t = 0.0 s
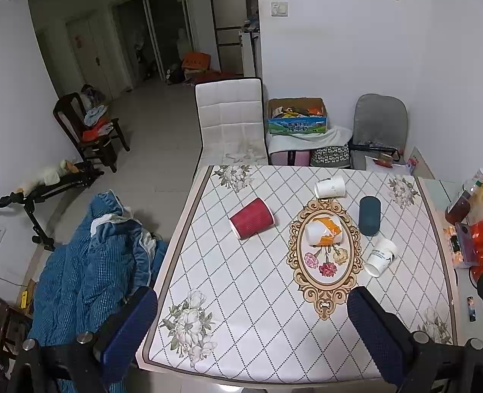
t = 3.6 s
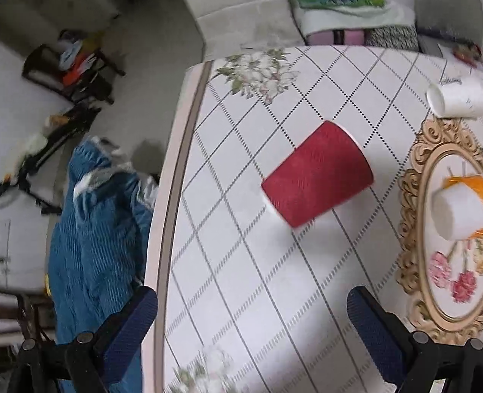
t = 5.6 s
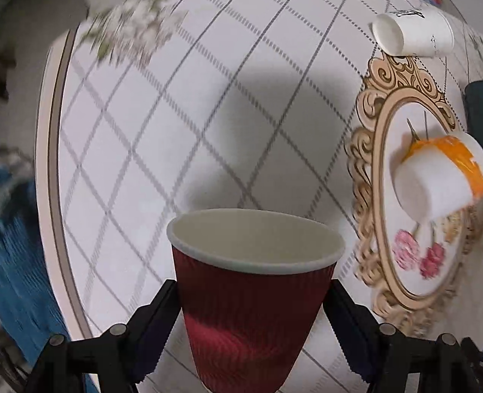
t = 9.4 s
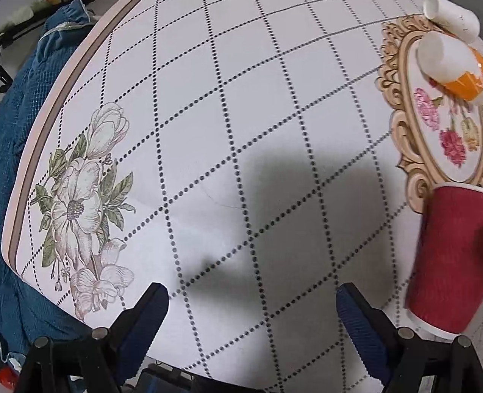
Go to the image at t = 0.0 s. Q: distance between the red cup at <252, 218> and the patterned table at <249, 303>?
Roughly 22.7 centimeters
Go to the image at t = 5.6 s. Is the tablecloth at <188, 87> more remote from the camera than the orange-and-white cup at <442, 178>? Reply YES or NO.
YES
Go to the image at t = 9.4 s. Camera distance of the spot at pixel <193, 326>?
Roughly 15.8 centimeters
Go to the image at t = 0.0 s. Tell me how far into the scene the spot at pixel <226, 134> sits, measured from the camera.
Roughly 146.5 centimeters
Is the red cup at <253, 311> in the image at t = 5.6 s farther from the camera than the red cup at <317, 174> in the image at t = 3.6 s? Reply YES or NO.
NO
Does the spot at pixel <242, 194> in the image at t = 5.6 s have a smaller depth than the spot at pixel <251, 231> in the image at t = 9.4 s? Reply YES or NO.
NO
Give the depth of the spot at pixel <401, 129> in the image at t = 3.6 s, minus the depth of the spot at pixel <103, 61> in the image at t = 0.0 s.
-322.0 centimeters
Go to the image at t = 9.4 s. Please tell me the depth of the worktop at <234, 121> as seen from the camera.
Roughly 17.8 centimeters
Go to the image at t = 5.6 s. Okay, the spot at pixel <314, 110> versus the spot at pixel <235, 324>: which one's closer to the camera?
The spot at pixel <235, 324>
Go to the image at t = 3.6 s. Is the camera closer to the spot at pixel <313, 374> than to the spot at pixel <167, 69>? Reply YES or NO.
YES
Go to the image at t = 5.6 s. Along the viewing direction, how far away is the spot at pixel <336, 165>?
Roughly 21.0 centimeters
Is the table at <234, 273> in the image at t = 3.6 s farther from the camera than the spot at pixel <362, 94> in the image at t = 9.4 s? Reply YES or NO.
YES
